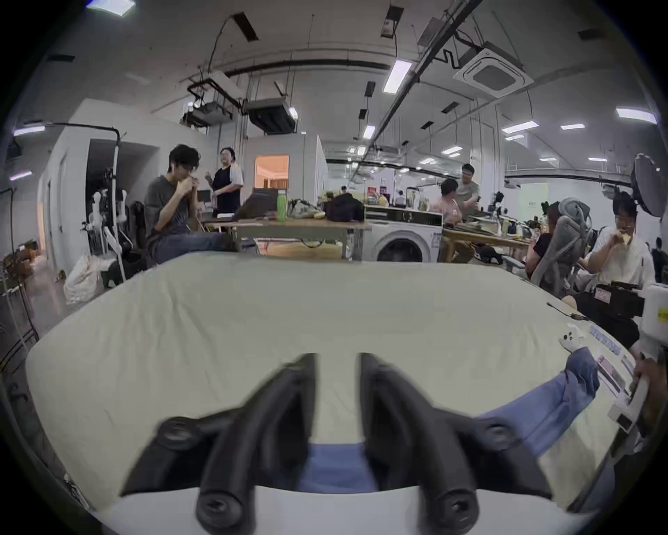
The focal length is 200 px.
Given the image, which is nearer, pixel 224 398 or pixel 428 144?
pixel 224 398

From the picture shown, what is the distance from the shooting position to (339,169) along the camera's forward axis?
288.06 inches

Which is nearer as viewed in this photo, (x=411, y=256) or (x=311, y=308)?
(x=311, y=308)

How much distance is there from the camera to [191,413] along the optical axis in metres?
0.181

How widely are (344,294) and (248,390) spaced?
0.410 metres

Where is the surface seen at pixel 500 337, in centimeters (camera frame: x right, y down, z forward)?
(42.4, 17.7, 36.8)

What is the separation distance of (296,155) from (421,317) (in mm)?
6231

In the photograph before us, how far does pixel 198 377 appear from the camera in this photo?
0.809ft

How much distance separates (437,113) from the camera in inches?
217.75

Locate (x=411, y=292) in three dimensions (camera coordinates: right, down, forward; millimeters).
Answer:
(264, 82, 641)

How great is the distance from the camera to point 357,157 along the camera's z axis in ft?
23.497

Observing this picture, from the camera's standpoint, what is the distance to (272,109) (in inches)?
146.73

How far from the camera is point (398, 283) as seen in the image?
28.22 inches

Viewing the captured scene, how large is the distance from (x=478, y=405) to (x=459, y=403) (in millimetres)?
35

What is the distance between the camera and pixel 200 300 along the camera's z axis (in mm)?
478

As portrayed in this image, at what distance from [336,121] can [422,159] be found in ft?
12.850

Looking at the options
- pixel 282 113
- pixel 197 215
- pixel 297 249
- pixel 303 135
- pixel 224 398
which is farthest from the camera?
pixel 303 135

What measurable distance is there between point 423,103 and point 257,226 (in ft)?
25.965

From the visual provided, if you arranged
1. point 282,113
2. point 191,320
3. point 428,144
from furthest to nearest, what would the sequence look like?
point 428,144 > point 282,113 > point 191,320

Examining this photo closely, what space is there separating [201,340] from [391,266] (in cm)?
84.1

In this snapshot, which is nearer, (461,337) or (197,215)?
(461,337)

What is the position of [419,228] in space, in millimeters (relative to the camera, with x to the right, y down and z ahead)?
(592, -273, 1274)

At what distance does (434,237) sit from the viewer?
1.298 m
